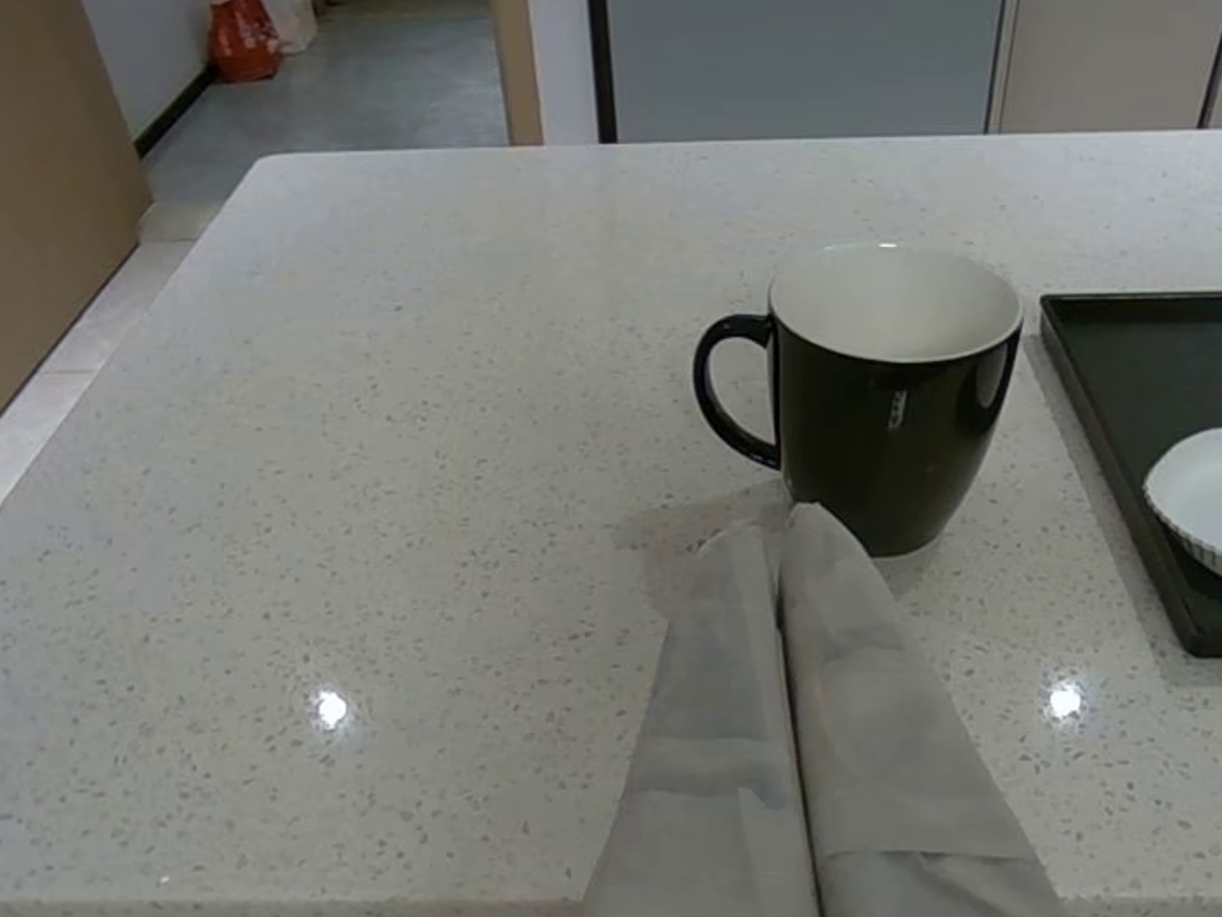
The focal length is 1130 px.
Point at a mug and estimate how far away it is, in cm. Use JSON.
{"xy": [889, 391], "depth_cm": 38.4}
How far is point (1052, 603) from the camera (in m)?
0.428
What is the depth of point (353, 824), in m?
0.364
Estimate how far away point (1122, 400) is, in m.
0.520
